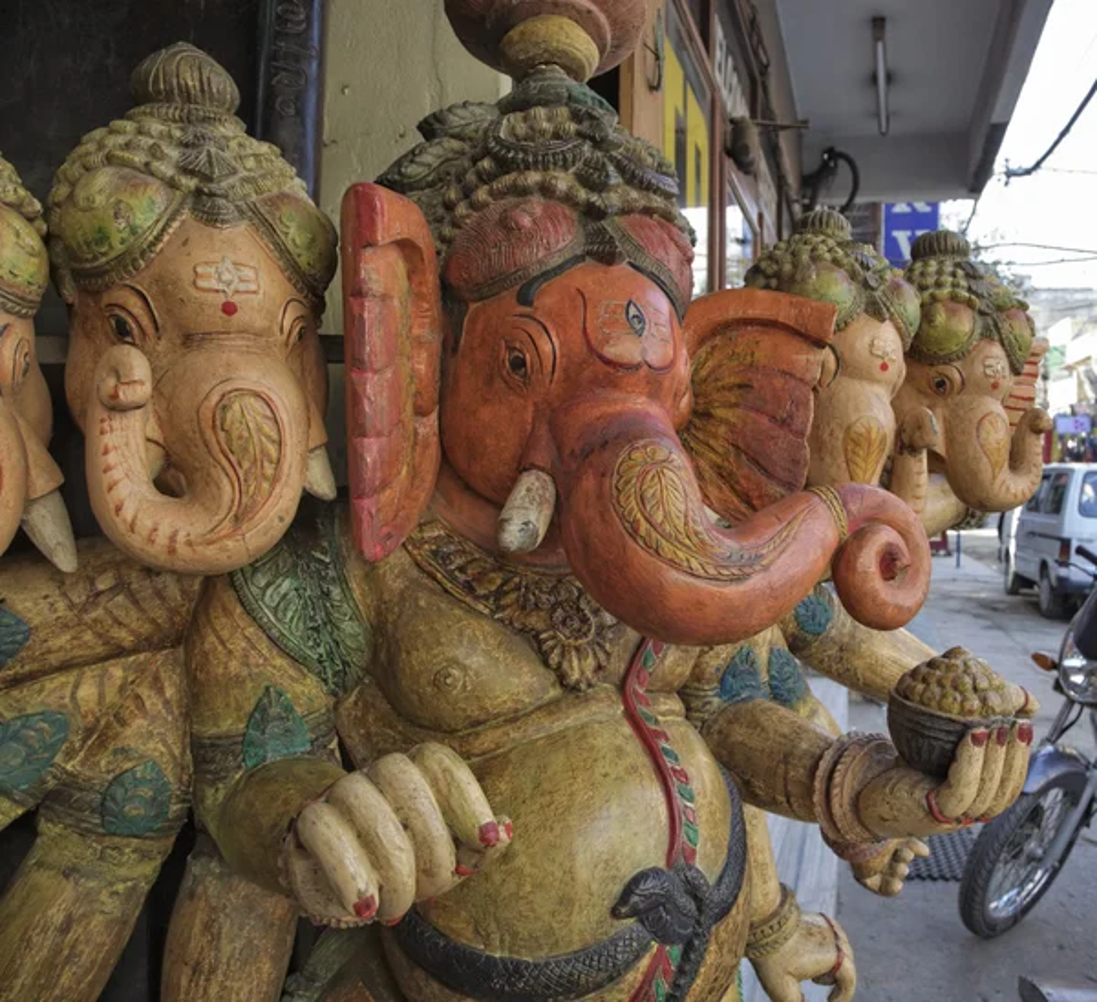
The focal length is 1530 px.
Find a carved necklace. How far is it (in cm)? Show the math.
Pixel: (520, 602)
Endpoints: (412, 532), (607, 659)
Size in pixels = sqrt((607 - 412)^2 + (659 - 532)^2) = 233 px
True size: about 22.2 cm
Depth = focal length * true size / size in pixels = 1530 * 22.2 / 233 = 145.8 cm
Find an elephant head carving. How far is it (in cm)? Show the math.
Pixel: (589, 379)
Endpoints: (381, 181), (891, 626)
Size in pixels = sqrt((891 - 381)^2 + (626 - 181)^2) = 677 px
True size: about 61.4 cm
Depth = focal length * true size / size in pixels = 1530 * 61.4 / 677 = 138.8 cm
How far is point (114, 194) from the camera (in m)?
1.31
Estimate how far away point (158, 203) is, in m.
1.31
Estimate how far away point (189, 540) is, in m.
1.29
